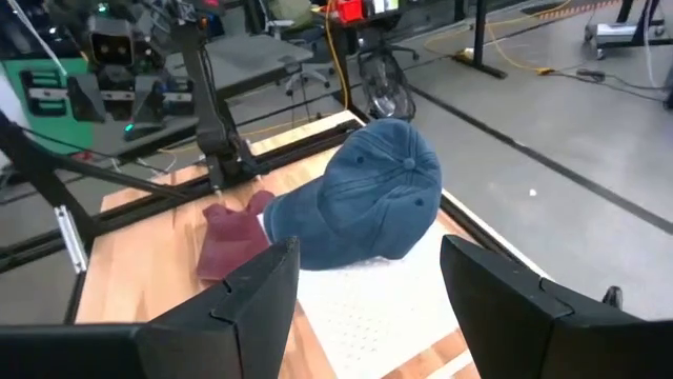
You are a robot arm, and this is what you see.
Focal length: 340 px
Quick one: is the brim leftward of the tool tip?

Yep.

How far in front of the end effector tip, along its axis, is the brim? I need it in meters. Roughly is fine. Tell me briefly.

Approx. 0.34 metres.

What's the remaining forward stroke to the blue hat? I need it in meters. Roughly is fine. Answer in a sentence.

I'd say 0.31 metres.

